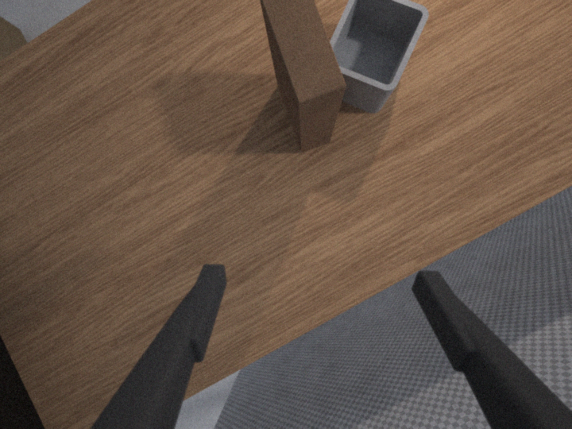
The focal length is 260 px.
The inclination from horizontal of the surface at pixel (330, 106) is 90 deg.
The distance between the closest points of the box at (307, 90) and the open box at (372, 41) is 1.4 cm.
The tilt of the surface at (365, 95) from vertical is 0 deg.
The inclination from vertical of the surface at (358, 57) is 90 deg.
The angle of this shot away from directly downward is 5 deg.
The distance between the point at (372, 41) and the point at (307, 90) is 22.6 cm.
